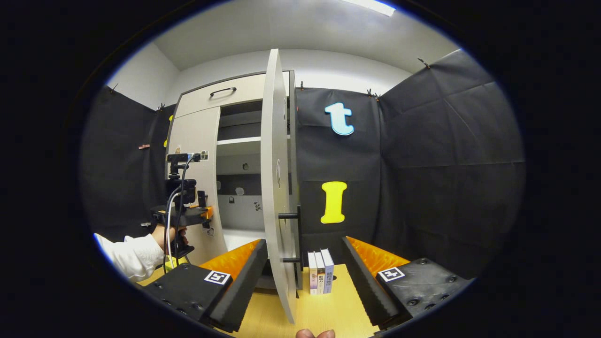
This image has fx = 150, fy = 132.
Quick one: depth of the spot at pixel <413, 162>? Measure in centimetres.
About 59.2 cm
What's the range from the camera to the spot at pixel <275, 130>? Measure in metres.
About 0.205 m
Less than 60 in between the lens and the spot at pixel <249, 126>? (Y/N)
Y
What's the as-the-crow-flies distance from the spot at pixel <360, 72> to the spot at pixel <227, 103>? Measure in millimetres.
About 1287 mm
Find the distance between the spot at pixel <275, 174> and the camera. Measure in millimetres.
About 200 mm
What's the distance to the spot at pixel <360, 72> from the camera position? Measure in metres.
About 1.026 m
